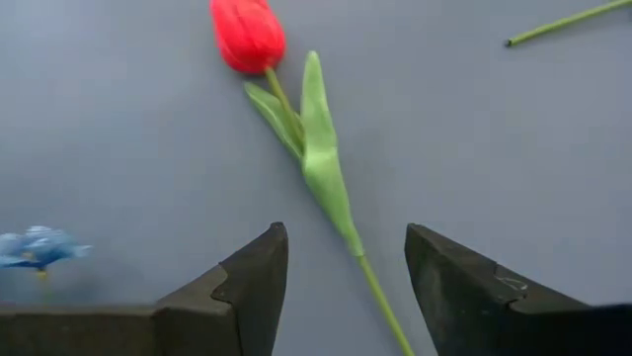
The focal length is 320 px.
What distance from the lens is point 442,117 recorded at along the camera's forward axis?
0.623ft

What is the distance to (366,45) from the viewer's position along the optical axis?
19.3 centimetres

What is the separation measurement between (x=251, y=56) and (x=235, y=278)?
0.415ft

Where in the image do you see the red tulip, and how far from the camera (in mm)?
(247, 36), 156 mm

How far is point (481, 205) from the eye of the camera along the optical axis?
0.602ft

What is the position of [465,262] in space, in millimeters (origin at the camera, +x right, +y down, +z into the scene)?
(35, 19, 75)

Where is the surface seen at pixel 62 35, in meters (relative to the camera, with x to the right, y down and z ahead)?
(-0.144, -0.082, 0.178)

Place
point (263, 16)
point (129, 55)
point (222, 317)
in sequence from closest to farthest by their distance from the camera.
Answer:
point (222, 317) → point (263, 16) → point (129, 55)

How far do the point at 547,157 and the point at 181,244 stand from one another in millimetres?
218

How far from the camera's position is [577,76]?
0.203m

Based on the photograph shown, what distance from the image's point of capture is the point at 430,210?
0.180 meters

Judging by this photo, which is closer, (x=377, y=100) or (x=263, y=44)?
(x=263, y=44)

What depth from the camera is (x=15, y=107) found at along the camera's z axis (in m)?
0.170

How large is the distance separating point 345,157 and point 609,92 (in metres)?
0.179

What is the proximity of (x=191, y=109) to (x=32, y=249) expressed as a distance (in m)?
0.096

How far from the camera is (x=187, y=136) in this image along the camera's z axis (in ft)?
0.572

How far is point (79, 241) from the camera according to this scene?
16.1 centimetres

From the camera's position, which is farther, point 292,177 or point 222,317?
point 292,177
